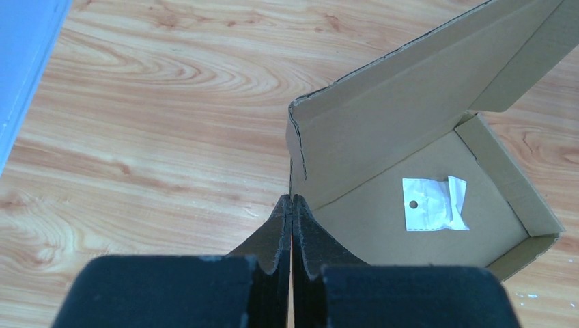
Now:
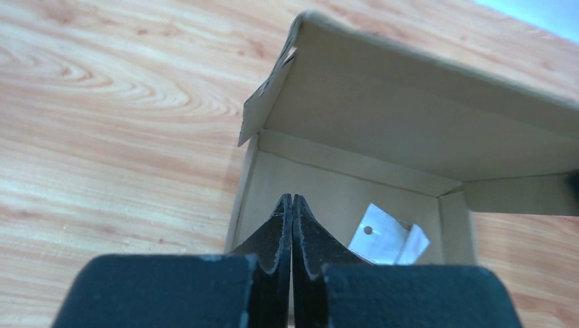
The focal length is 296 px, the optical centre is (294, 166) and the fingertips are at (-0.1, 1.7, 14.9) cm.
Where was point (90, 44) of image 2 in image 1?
[193, 43]
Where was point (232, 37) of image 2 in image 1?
[308, 15]
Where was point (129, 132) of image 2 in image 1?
[236, 118]
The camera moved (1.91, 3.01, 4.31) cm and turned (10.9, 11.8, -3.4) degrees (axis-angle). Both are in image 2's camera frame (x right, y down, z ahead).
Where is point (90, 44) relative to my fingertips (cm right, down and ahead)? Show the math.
In image 1: (193, 43)
Lens distortion: small
Without the rotation = (193, 43) rotated by (-10.9, -11.8, 3.4) degrees = (134, 89)
Shift in y = 89 − 44 = 45 px
Pixels from centre = 89 − 166 = -77 px
Depth = (focal length × move down − pixels from centre × move ahead) ÷ shift = (296 × 3.01 − (-77) × 4.31) ÷ 45 = (890.96 − (-331.87)) ÷ 45 = 1222.83 ÷ 45 = 27.2 cm
Right of the camera ≈ -19.1 cm
Down from the camera ≈ -11.4 cm
From the fingertips = (right, down, depth) − fingertips = (-19.1, -11.4, 27.2) − (-0.1, 1.7, 14.9) = (-19.0, -13.1, 12.3) cm
Between the fingers? no
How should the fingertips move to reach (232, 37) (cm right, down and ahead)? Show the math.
In image 1: (308, 15)
Lens distortion: small
Without the rotation = (308, 15) rotated by (-10.9, -11.8, 3.4) degrees = (255, 79)
Shift in y = 79 − 37 = 42 px
Pixels from centre = 79 − 166 = -87 px
Depth = (focal length × move down − pixels from centre × move ahead) ÷ shift = (296 × 3.01 − (-87) × 4.31) ÷ 42 = (890.96 − (-374.97)) ÷ 42 = 1265.93 ÷ 42 = 30.1 cm
Right of the camera = (x − centre x) × depth ÷ focal length = (232 − 294) × 30.1 ÷ 296 = -6.3 cm
Down from the camera = (y − centre y) × depth ÷ focal length = (37 − 166) × 30.1 ÷ 296 = -13.1 cm
From the fingertips = (right, down, depth) − fingertips = (-6.3, -13.1, 30.1) − (-0.1, 1.7, 14.9) = (-6.2, -14.8, 15.2) cm
Between the fingers? no
